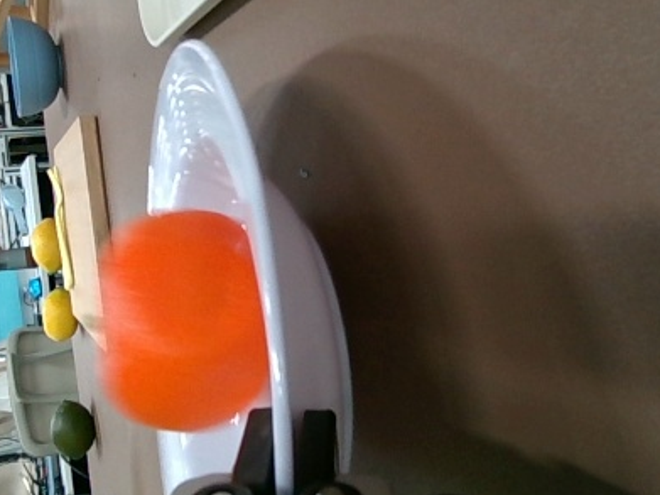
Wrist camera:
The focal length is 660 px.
Could you estimate how far the spot at (600, 71) is from the camera (centimetres)? Digits only.
11.9
By what amount is the orange at pixel (184, 318) deeper than the plate at pixel (297, 288) (centimetres)? Digits only.
3.0
Next, the distance between the orange at pixel (184, 318) and the plate at pixel (297, 288). I need it in centimetres. Digits only.
4.7
What's the z-distance of the spot at (649, 374) from the camera (centimetres)? Digits only.
12.0
Would the spot at (208, 215) be more than 40 cm from the camera in this shot? Return a boolean.
False
